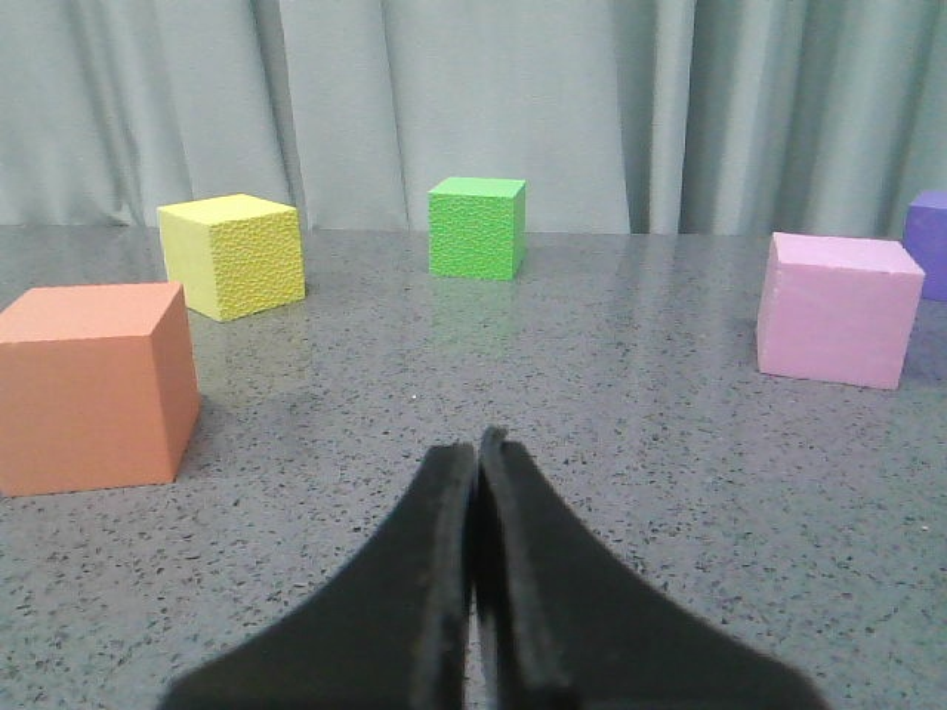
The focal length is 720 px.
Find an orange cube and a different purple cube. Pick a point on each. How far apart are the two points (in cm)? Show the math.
Orange cube: at (99, 400), depth ≈ 26.3 cm
Different purple cube: at (925, 225), depth ≈ 47.0 cm
Offset across the image ≈ 43.4 cm
Depth offset = 47.0 - 26.3 = 20.7 cm
Total distance = √(offset across the image² + depth offset²) = √(43.4² + 20.7²) = 48.1 cm
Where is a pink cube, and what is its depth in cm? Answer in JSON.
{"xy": [839, 299], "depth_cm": 34.9}
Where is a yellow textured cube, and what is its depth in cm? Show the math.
Position in the image: (231, 247)
Edges: (166, 267), (300, 246)
Apparent size = √((300 - 166)² + (267 - 246)²) = 136 px
True size ≈ 8.4 cm
Distance = focal length × true size / apparent size = 720 × 8.4 / 136 = 44.5 cm
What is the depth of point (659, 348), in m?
0.40
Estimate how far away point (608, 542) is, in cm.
24.9
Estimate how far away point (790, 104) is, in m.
0.65
